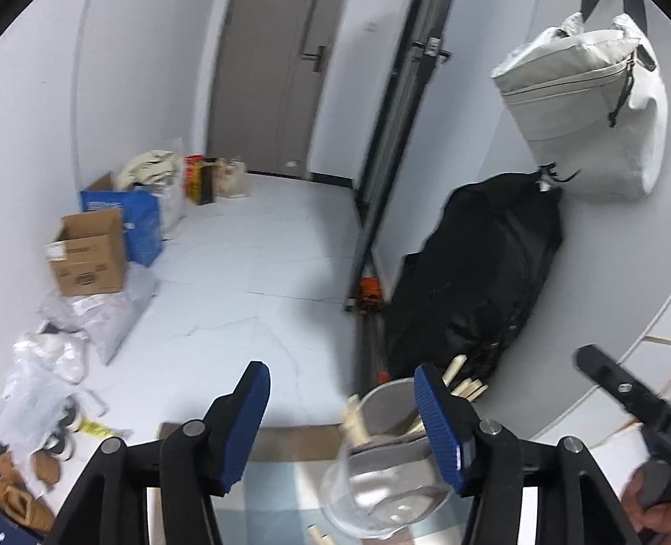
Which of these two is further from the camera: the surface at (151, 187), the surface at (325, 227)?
The surface at (325, 227).
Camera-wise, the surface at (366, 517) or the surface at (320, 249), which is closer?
The surface at (366, 517).
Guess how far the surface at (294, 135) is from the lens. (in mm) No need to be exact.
Approx. 2117 mm.
